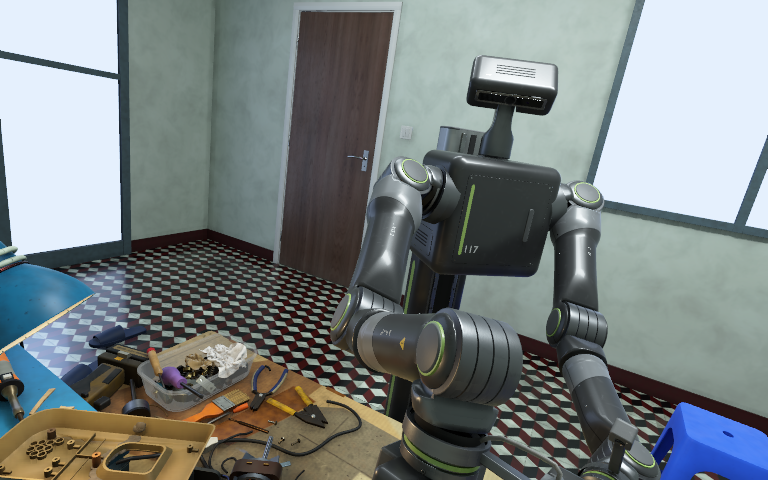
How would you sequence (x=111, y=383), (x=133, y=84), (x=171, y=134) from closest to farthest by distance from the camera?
(x=111, y=383) → (x=133, y=84) → (x=171, y=134)

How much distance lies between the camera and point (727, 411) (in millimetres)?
2114

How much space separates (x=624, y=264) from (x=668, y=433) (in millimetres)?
1008

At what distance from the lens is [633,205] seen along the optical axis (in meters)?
2.15

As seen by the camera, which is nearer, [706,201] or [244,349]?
[244,349]

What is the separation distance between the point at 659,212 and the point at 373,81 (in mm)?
1928

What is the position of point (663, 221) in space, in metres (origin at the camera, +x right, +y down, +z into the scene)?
(1.495, -0.099, 2.119)

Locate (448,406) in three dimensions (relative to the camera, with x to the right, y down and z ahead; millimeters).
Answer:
(49, 126, 299)

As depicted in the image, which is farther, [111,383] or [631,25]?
[631,25]

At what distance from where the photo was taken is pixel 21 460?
0.49m

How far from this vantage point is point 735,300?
2.03 metres

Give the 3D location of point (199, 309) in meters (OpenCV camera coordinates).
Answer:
(-1.145, 0.431, 2.459)

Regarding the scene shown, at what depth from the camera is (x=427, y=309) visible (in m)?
1.13

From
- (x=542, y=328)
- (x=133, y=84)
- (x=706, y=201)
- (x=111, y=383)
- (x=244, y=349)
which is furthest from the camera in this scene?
(x=133, y=84)

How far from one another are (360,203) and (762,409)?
2.60m

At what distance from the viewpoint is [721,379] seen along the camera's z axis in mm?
2112

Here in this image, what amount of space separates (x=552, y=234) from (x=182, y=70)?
3329 millimetres

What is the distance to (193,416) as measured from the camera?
719 millimetres

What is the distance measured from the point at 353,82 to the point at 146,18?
5.172 ft

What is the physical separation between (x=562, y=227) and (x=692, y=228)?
1.67 metres

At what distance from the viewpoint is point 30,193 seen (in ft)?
8.25

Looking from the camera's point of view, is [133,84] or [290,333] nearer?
[290,333]

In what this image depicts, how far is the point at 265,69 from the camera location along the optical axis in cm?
318.1
